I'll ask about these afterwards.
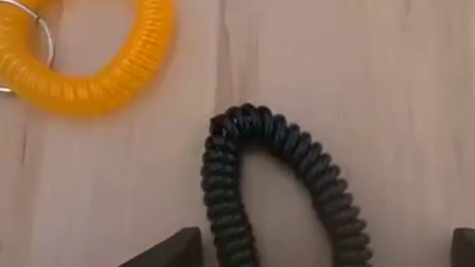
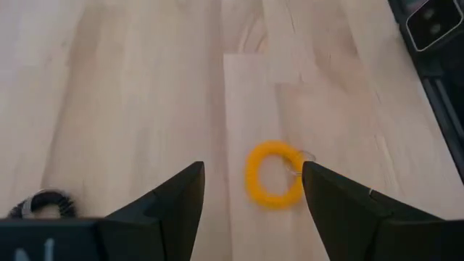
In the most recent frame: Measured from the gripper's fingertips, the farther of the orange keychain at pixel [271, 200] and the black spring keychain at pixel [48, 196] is the black spring keychain.
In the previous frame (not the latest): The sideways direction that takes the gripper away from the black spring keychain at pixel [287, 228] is right.
